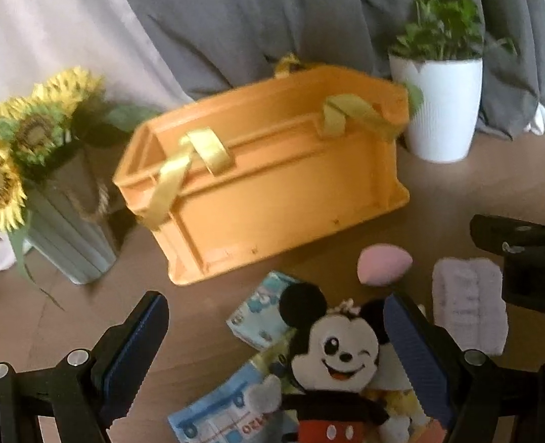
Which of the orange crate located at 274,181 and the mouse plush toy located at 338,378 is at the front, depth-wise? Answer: the mouse plush toy
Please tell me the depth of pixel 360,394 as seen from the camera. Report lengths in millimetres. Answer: around 194 mm
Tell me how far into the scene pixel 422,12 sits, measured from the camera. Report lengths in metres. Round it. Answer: around 0.32 m
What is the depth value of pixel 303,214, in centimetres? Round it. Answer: around 32 cm
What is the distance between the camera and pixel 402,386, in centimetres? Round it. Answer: around 19 cm
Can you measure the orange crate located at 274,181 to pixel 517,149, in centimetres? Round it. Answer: around 41 cm
